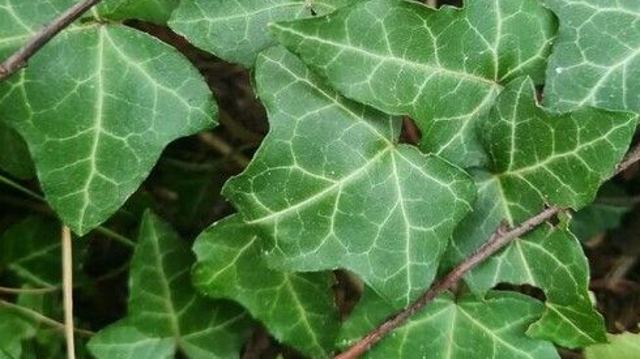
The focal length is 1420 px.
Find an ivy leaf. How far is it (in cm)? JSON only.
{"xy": [435, 51], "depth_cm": 29.0}
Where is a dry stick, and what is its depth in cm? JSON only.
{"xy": [71, 336], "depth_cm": 31.7}
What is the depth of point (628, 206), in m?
0.35
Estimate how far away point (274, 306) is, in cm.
30.9
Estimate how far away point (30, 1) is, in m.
0.29
